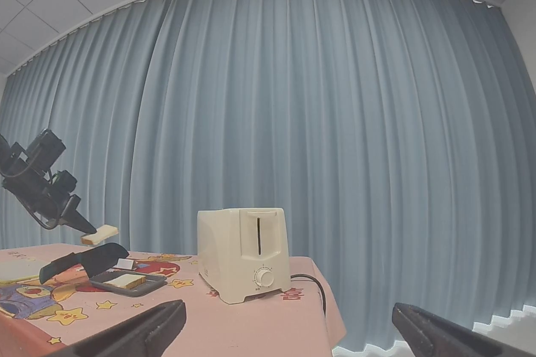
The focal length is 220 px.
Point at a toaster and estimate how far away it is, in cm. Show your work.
Pixel: (241, 243)
Edge pixels: (239, 208), (246, 296)
Size in the image = sqrt((246 - 239)**2 + (296 - 208)**2) = 88 px
Actual size ~ 15.2 cm
Distance = focal length * actual size / size in the image = 220 * 15.2 / 88 = 38.0 cm
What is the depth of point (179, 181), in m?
1.320
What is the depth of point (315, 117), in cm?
128.3
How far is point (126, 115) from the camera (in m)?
1.313
